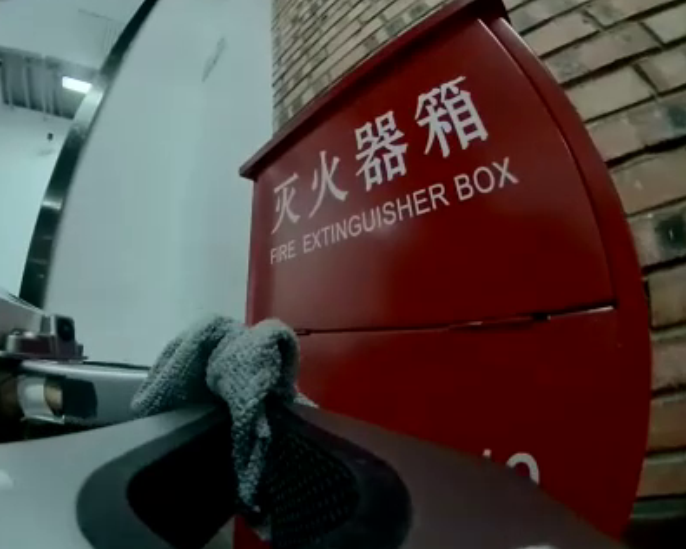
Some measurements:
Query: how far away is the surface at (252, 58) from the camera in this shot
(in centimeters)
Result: The camera is separated from the surface at (252, 58) by 79 cm.
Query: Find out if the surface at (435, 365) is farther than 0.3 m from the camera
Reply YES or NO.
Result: NO
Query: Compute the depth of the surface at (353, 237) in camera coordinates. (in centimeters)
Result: From the viewpoint of this photo, the surface at (353, 237) is 22 cm away.
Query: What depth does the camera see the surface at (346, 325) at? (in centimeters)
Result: In camera coordinates, the surface at (346, 325) has a depth of 21 cm.
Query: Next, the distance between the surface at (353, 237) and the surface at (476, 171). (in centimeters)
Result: Going straight from the surface at (353, 237) to the surface at (476, 171) covers 10 cm.
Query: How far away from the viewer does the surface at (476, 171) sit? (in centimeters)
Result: Seen from the camera, the surface at (476, 171) lies at a depth of 17 cm.
